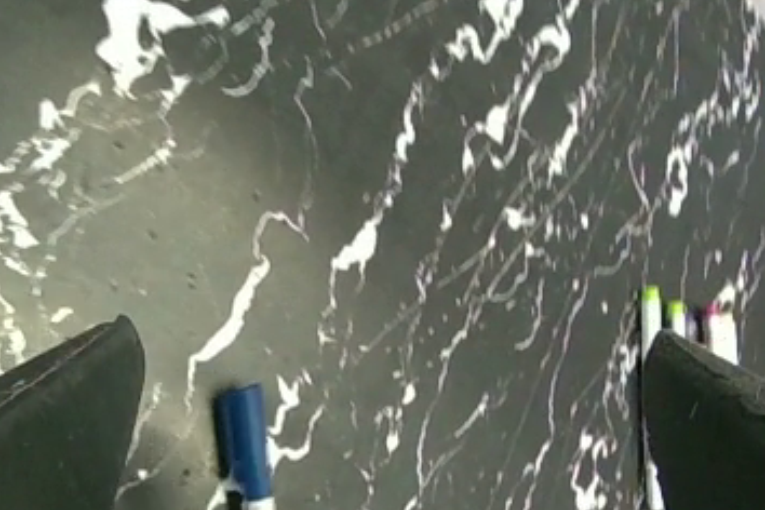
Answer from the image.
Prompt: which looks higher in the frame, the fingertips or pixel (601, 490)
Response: the fingertips

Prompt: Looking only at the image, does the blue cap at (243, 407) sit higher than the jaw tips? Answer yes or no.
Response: no

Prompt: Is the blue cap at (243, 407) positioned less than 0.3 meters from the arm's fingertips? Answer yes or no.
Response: yes

